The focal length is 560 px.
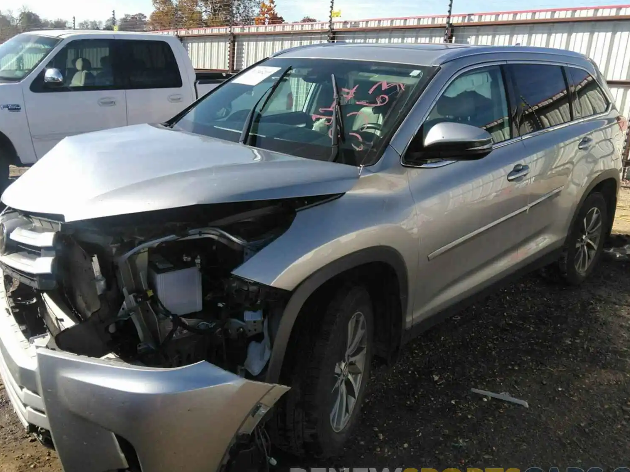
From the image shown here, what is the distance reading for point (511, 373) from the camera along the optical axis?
3.55 meters

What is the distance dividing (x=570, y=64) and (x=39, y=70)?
560cm

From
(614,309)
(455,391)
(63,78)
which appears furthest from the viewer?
(63,78)

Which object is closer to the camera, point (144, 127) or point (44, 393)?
point (44, 393)

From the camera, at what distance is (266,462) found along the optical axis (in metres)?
2.20

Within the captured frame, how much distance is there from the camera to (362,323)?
8.75 feet

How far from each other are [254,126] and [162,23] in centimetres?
4451

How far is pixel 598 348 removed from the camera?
392 cm

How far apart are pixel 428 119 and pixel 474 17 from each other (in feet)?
29.8

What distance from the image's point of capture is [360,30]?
41.8 feet

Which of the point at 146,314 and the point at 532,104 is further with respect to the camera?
the point at 532,104

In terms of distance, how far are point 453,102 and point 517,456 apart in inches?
74.2

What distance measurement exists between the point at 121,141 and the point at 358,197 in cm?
138

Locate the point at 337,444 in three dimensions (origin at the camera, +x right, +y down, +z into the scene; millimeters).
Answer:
(104, 958, 2640)

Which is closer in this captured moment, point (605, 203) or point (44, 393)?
point (44, 393)

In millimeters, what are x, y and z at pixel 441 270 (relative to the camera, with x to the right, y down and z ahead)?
(679, 182, 3058)

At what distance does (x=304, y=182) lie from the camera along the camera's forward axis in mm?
2402

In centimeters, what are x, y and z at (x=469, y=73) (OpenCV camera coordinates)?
(92, -97, 334)

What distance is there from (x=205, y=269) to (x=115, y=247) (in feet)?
1.20

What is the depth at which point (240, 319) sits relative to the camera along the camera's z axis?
223 cm

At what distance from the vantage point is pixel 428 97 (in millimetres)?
2994

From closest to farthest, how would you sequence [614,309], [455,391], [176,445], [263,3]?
[176,445] → [455,391] → [614,309] → [263,3]

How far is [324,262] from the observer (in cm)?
229
